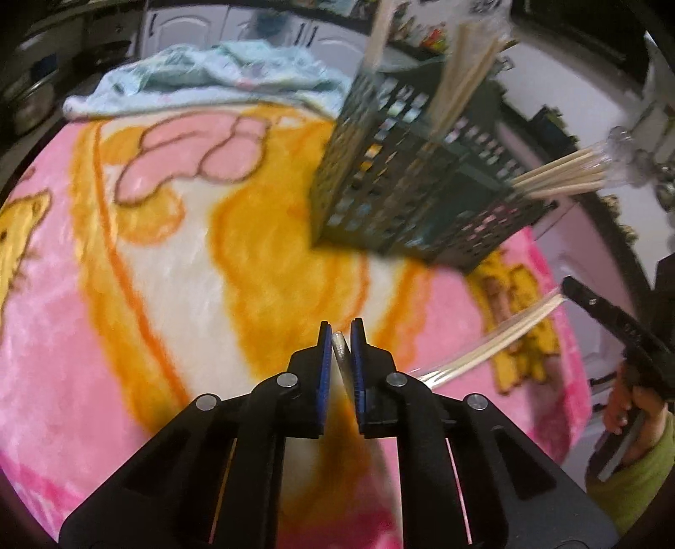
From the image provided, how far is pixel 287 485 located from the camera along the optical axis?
0.10m

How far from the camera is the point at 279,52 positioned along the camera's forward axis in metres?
0.33

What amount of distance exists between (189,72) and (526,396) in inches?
21.99

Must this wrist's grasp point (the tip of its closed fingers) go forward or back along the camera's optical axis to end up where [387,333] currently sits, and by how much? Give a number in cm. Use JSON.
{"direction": "forward", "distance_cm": 4.0}

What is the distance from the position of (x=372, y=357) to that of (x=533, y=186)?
0.642ft

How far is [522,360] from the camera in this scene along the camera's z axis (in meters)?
0.21

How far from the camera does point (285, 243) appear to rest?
0.18 meters

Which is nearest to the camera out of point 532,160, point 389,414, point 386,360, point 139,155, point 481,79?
point 389,414

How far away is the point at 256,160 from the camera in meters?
0.22

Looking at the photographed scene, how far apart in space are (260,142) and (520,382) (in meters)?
0.36

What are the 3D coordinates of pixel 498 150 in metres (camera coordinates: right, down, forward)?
(0.160, -0.117, 0.202)

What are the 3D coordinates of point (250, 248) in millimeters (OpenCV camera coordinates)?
(-58, -14, 167)

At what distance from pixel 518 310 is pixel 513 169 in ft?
0.54

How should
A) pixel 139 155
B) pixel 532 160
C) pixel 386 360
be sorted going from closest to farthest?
pixel 386 360 < pixel 139 155 < pixel 532 160

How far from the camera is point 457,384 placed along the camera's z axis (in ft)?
0.55

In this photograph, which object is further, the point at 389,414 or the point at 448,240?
the point at 448,240

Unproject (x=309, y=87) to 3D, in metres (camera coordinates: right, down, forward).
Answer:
(-0.042, -0.272, 0.320)

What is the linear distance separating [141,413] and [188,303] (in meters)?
0.07

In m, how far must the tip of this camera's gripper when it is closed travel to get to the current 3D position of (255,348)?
0.04

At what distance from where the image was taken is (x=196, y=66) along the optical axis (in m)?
0.24

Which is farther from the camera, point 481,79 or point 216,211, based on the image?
point 216,211

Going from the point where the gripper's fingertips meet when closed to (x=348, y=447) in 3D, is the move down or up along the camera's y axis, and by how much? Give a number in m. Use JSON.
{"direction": "down", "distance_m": 0.064}

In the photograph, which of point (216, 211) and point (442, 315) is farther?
point (442, 315)

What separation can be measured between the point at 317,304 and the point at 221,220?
90 millimetres

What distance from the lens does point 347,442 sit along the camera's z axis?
0.12 m

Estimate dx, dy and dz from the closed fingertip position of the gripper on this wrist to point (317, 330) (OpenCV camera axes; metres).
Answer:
(-0.012, 0.002, 0.023)

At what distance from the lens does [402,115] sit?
174mm
